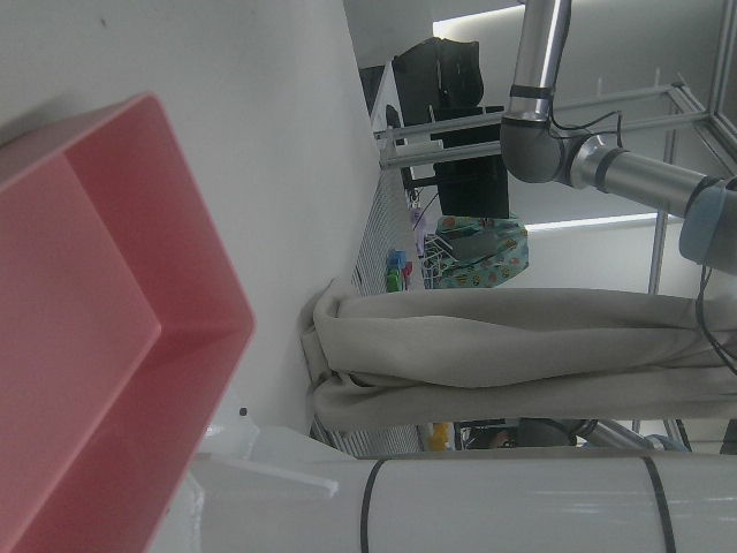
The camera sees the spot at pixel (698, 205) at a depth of 77.1 cm.
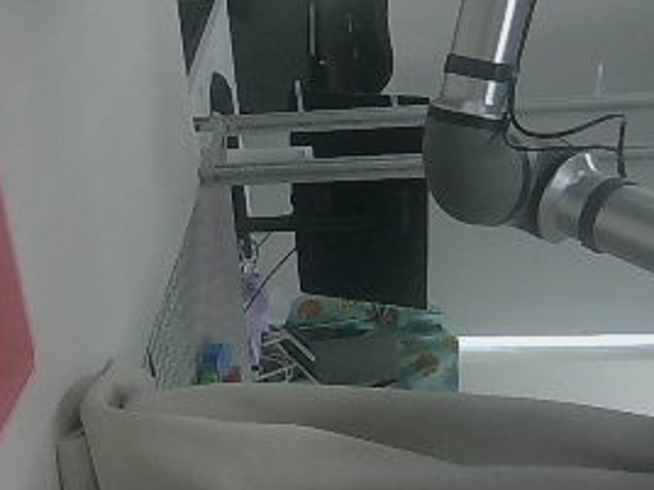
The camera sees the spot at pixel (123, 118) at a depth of 135.4 cm.
